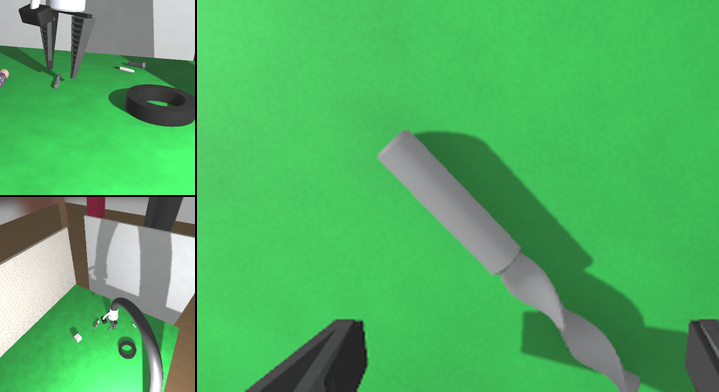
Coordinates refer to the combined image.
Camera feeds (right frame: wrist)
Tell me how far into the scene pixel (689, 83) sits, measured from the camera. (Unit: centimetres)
I'd estimate 10.9 cm.
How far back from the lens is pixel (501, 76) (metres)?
Somewhere near 0.112 m.
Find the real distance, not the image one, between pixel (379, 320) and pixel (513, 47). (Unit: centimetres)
I get 6.2 cm.
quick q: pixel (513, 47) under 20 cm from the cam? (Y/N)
Y
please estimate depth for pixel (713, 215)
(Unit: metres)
Maybe 0.115 m.
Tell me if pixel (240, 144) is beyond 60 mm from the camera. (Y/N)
Y
